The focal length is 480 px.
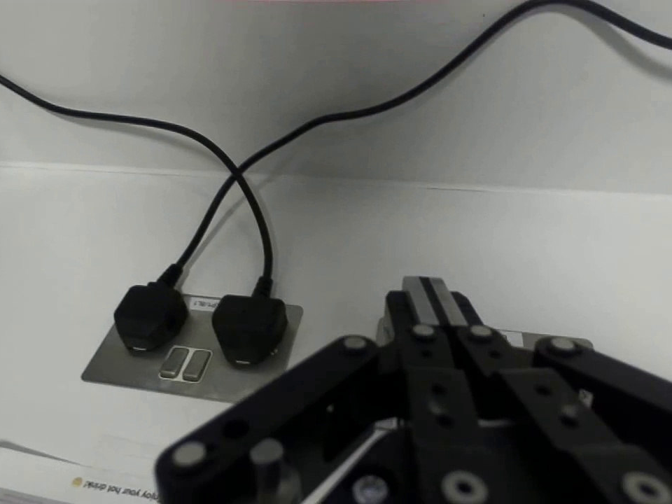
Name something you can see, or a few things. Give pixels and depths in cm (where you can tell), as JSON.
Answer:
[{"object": "plugged plate", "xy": [120, 372], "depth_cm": 34.2}, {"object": "unplugged plate", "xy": [533, 340]}]

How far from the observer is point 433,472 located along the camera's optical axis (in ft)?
0.241

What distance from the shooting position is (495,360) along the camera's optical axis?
115 millimetres

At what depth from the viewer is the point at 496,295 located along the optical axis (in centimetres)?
36.6

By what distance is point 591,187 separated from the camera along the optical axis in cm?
43.4

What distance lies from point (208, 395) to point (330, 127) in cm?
25.6

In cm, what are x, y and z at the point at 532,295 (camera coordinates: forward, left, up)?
(36.2, -14.8, -3.3)

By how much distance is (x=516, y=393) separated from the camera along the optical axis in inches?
3.80

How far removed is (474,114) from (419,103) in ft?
0.155

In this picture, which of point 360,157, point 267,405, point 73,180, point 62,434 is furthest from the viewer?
point 73,180

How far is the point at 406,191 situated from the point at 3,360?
362 mm

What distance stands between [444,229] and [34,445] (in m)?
0.343

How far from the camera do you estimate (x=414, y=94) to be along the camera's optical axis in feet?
1.298

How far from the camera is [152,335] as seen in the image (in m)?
0.344

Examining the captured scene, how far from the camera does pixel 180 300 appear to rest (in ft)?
1.202

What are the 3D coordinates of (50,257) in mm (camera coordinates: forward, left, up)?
(435, 261, -5)

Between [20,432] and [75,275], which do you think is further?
[75,275]

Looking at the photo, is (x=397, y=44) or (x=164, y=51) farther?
(x=164, y=51)
